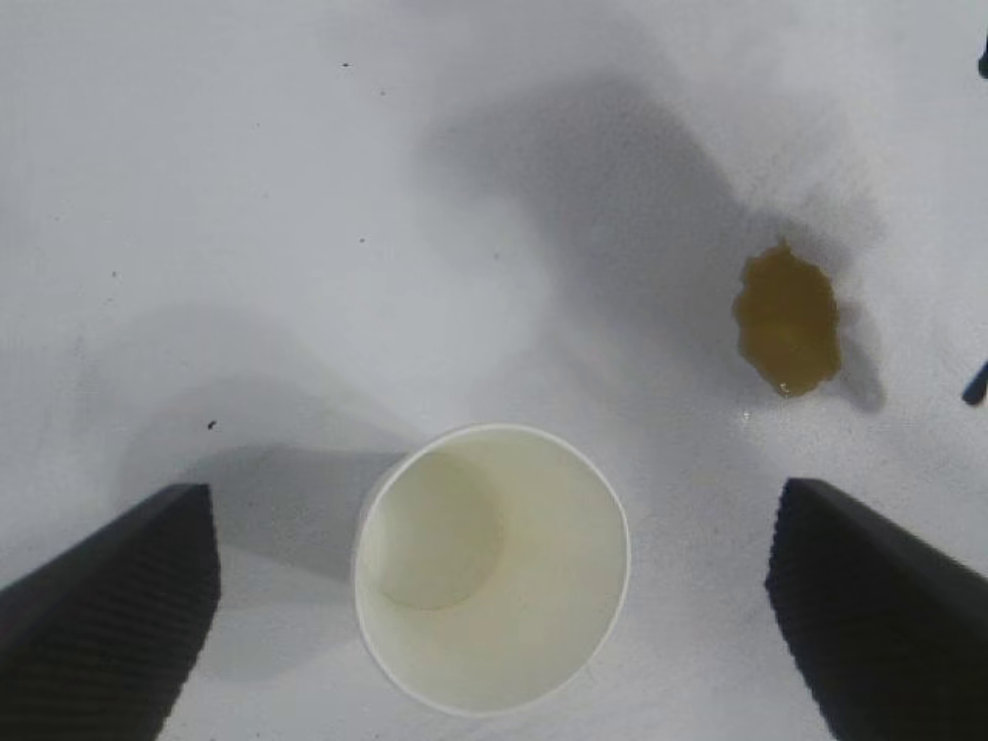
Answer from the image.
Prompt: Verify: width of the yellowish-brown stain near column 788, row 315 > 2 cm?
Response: Yes

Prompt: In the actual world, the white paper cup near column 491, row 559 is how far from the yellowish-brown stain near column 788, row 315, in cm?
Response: 13.8 cm

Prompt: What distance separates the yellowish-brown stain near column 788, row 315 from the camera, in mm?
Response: 292 mm

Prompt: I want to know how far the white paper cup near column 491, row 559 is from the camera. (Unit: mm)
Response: 257 mm

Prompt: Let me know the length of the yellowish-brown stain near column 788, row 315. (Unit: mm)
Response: 55 mm

